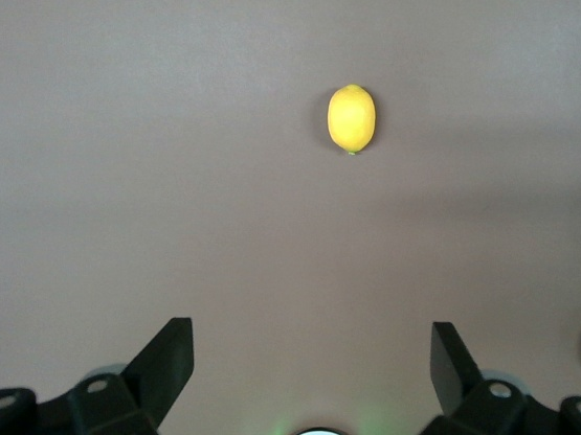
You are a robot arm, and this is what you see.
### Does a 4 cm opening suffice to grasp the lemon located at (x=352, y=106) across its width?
no

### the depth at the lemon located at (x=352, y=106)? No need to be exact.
Maybe 51 cm.

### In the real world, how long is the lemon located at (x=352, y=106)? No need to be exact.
Somewhere around 9 cm.

